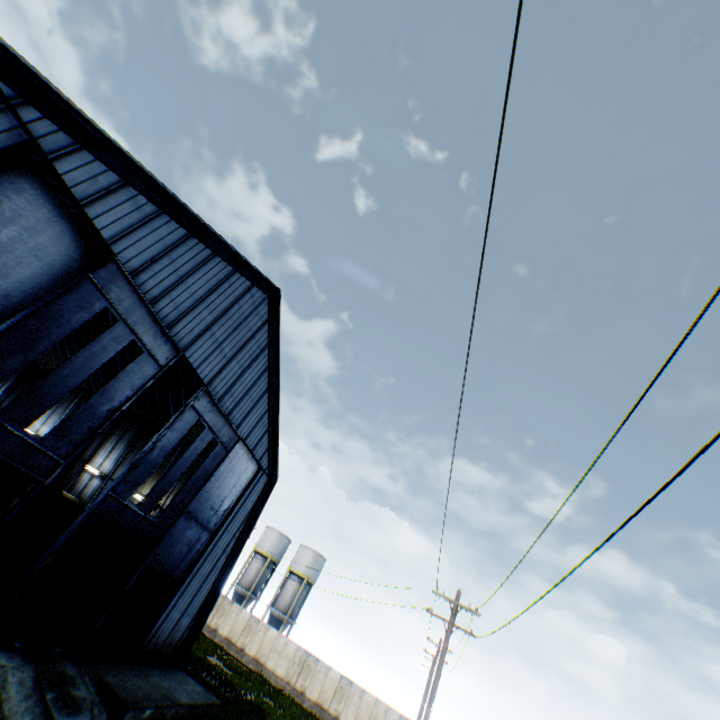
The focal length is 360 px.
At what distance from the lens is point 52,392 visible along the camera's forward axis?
11.2 m

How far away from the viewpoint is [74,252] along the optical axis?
11.4 m

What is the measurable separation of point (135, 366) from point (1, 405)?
33.1m

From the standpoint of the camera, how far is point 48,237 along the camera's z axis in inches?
422

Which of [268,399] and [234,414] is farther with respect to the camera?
[268,399]

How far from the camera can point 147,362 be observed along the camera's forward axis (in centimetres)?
1394

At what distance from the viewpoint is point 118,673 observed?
15.0 metres

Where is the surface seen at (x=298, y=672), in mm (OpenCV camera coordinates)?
(-5892, 29999, 34594)

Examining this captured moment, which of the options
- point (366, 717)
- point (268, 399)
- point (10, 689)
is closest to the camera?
point (10, 689)

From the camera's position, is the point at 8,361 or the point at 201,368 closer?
the point at 8,361

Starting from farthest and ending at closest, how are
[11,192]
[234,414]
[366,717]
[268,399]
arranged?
[366,717]
[268,399]
[234,414]
[11,192]

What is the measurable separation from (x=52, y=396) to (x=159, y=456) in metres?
5.29

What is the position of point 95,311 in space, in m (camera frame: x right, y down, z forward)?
(-8.66, -1.60, 11.77)

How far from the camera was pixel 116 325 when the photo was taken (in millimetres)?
12500

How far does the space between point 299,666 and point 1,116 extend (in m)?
44.3

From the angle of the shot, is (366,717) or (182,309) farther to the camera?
(366,717)

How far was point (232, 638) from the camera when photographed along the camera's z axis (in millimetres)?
37062

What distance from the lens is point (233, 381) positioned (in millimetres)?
18797

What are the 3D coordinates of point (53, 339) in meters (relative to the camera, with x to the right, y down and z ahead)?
(-9.29, -0.63, 10.91)

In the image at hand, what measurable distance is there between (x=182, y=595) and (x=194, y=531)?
383cm

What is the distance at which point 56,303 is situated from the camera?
1076 cm

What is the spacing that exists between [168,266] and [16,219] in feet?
14.6

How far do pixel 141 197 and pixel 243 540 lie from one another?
20.3 metres
